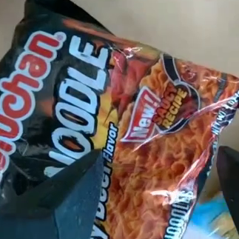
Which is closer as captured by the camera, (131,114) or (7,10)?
(131,114)

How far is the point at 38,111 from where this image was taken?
93 millimetres

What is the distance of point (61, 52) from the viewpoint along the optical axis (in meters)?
0.092

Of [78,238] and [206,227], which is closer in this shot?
[78,238]

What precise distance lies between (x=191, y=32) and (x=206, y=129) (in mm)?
73

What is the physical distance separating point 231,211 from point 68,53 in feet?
0.282

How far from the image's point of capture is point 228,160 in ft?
0.293

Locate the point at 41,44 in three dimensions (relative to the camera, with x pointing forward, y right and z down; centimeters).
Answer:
(9.2, -2.9, -2.8)

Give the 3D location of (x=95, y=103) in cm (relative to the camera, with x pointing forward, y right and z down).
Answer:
(9.3, -0.9, -0.6)

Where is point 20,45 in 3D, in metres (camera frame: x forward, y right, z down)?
(0.093, -0.037, -0.028)

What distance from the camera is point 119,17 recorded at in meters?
0.136

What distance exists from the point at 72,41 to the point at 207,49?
0.087m

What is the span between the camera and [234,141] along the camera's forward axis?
0.148 m

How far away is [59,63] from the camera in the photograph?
0.302 feet

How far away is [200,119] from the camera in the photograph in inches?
3.65

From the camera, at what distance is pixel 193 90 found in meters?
0.092

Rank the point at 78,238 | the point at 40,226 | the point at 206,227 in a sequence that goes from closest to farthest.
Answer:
1. the point at 40,226
2. the point at 78,238
3. the point at 206,227

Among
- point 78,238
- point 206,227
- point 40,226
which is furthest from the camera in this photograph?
point 206,227

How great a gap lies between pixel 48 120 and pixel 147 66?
0.043 meters

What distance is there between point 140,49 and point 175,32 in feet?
0.185

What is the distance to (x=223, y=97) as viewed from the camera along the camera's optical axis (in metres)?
0.093

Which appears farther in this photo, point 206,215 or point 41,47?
point 206,215
